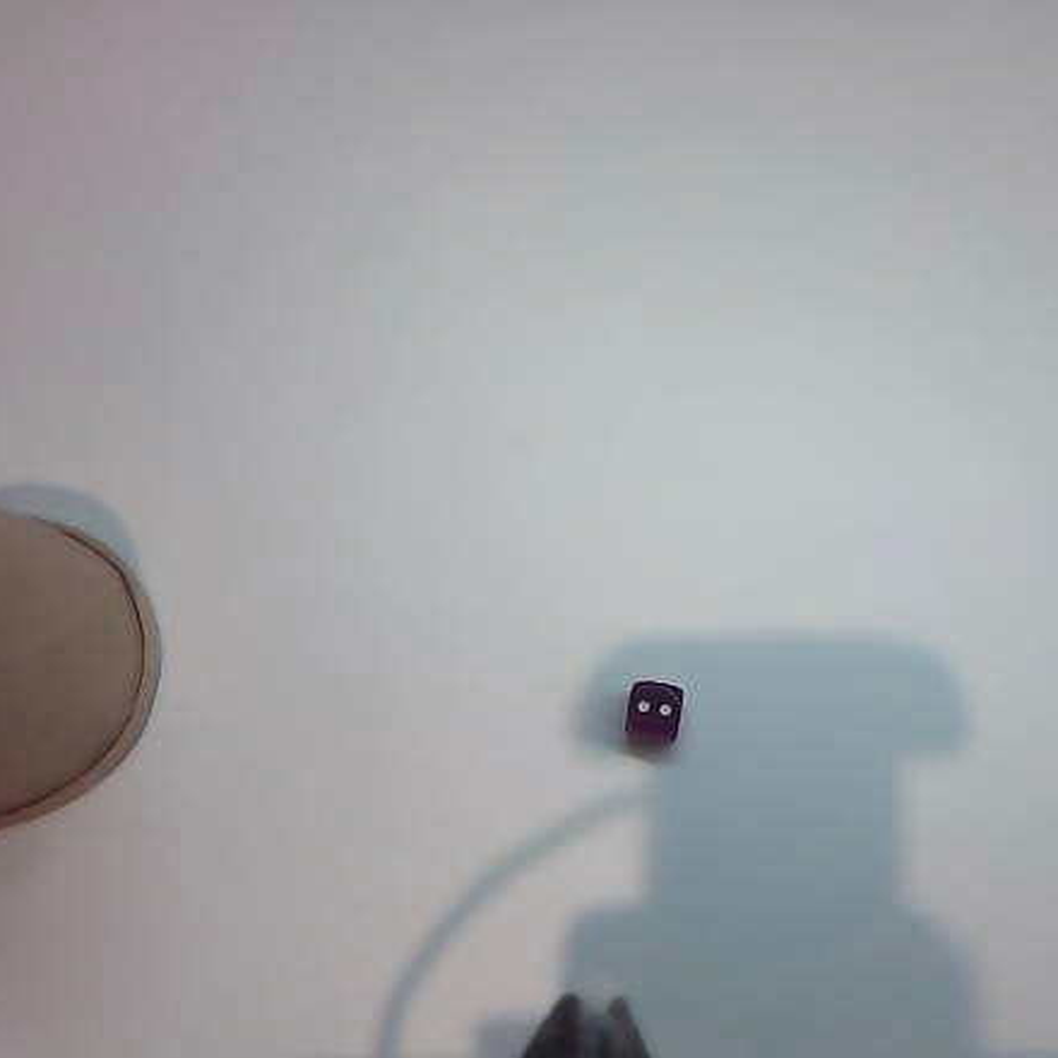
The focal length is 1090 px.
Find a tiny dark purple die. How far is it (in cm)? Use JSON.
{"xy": [650, 703], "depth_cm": 24.5}
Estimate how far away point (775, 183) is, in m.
0.298
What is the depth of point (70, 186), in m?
0.291
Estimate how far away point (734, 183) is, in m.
0.297
